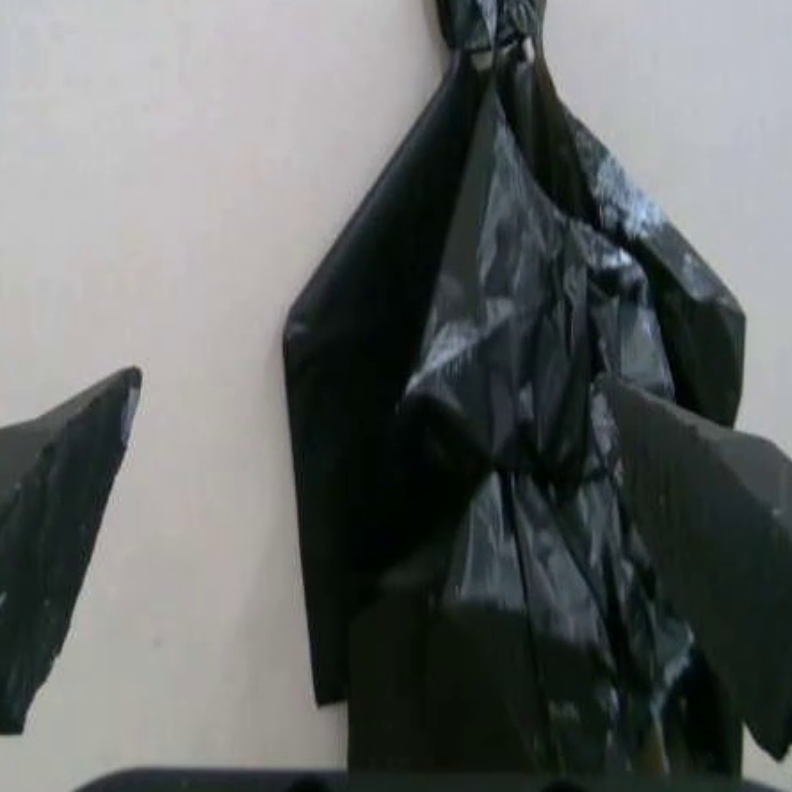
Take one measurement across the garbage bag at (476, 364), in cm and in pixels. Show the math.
Actual size: about 25.9 cm
Edges: (285, 363), (740, 367)
Apparent size = sqrt((740 - 285)^2 + (367 - 363)^2) = 455 px
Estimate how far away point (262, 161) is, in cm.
35.1
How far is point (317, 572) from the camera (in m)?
0.412
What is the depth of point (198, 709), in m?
0.417
